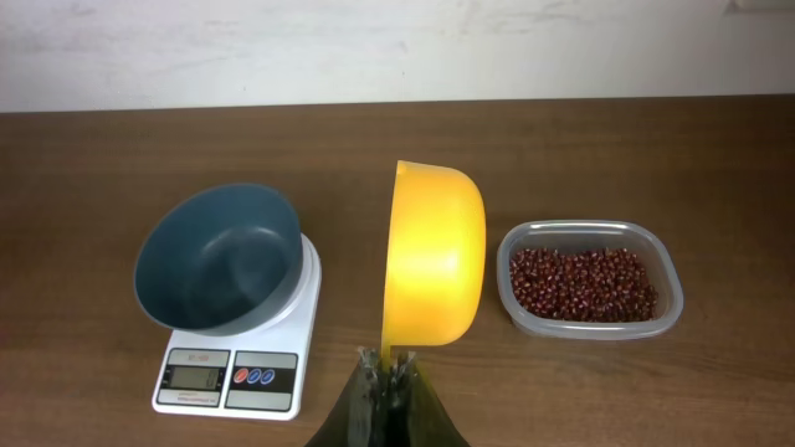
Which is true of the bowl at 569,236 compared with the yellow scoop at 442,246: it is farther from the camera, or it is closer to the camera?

farther

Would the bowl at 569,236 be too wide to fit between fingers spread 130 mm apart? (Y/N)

Y

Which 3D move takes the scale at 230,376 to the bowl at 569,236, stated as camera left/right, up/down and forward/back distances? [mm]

right: 351 mm, then up: 143 mm, then forward: 11 mm

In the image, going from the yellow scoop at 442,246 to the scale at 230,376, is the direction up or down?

down

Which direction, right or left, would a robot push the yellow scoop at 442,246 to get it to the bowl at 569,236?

right

